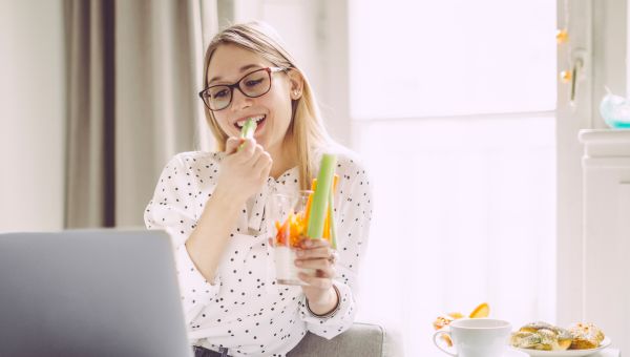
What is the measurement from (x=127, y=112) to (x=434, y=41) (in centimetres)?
112

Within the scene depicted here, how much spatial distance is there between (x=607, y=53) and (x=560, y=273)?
742 mm

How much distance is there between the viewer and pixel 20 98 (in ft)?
7.35

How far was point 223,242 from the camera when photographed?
1.46m

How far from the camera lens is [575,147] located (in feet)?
7.77

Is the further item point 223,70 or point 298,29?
point 298,29

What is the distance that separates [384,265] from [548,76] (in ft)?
2.95

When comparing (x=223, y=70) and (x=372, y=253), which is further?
(x=372, y=253)

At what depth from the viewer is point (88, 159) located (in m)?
2.44

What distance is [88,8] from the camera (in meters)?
2.45

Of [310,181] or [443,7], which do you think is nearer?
[310,181]

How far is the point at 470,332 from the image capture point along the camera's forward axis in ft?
4.32

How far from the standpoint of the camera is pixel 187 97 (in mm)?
2410

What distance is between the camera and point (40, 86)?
7.68 feet

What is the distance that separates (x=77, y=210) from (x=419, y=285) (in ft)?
4.11

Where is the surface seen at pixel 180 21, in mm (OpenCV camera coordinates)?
(-460, -535, 2420)

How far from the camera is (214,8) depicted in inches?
94.8

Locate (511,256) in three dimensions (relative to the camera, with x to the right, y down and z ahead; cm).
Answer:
(69, 28, 250)

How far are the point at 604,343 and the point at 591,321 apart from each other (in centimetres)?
74

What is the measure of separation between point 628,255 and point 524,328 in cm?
78

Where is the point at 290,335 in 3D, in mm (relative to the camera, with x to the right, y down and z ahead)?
(-56, 356, 1607)
